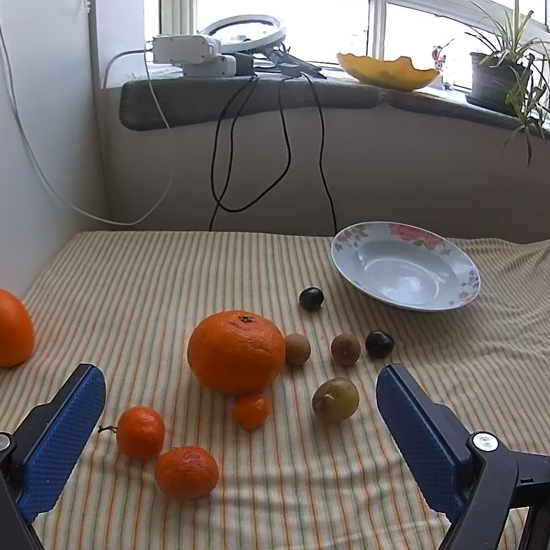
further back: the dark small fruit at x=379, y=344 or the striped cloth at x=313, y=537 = dark small fruit
